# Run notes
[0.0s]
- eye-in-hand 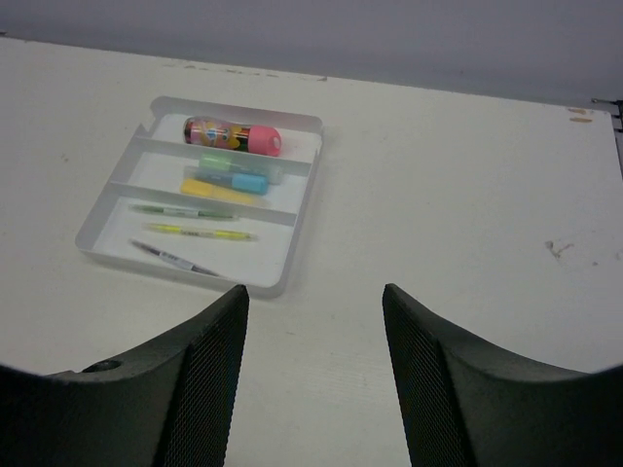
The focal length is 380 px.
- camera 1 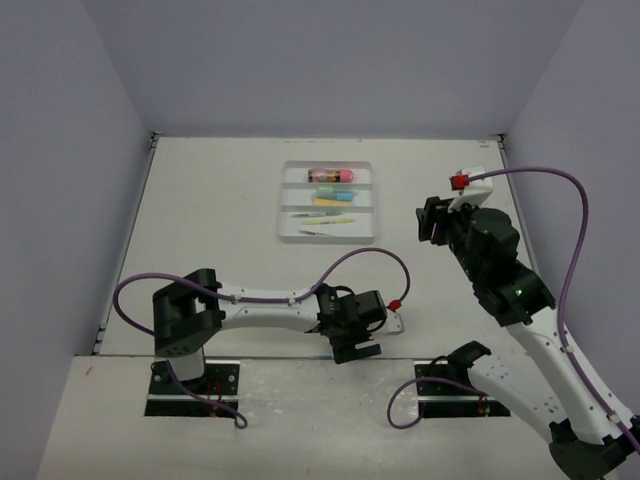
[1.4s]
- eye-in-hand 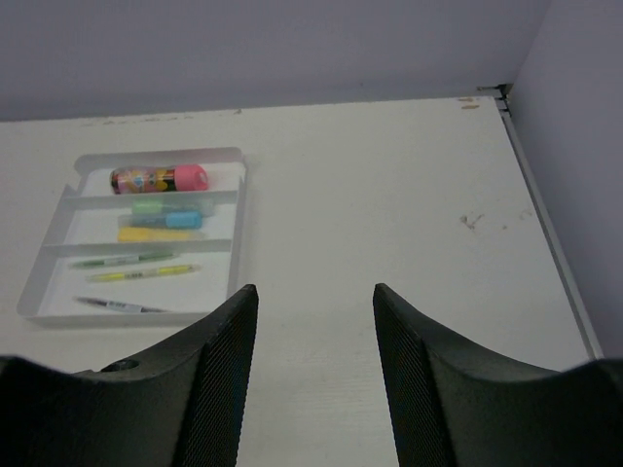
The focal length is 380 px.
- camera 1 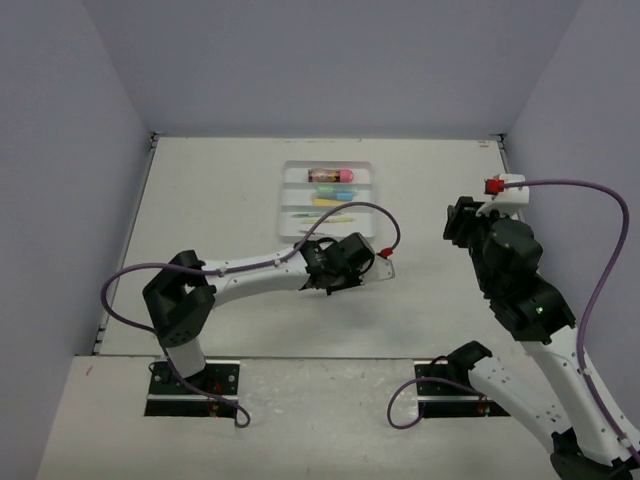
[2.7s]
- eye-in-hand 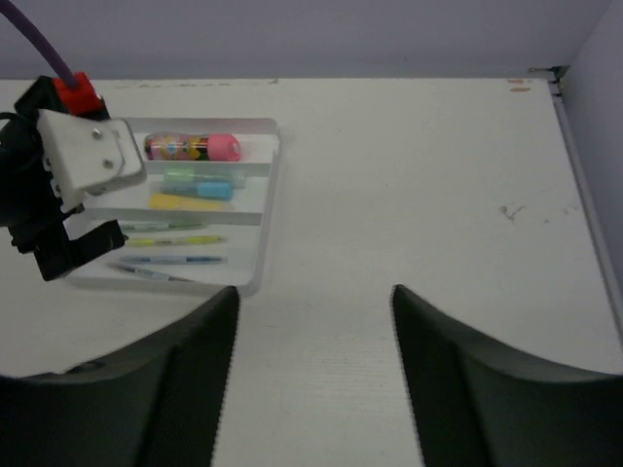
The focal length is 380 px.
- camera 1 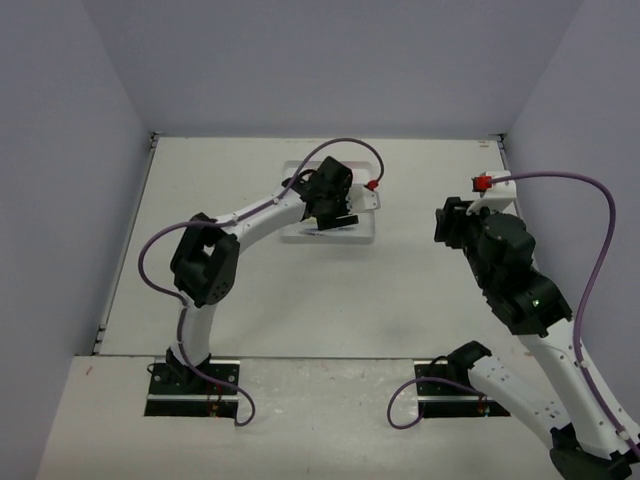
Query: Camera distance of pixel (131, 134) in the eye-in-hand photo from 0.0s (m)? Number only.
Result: 0.585
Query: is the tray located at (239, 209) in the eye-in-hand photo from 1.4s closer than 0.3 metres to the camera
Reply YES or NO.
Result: NO
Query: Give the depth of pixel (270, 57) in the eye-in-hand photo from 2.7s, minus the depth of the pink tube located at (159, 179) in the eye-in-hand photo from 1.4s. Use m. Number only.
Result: 0.110
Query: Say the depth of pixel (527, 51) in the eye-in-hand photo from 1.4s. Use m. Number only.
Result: 0.631
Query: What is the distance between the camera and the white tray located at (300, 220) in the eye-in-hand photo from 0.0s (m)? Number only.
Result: 0.489
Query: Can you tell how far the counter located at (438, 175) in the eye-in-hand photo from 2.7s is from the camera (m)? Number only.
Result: 0.541
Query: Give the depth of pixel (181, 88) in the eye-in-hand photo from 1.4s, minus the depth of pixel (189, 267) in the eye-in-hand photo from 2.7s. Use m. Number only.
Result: 0.176
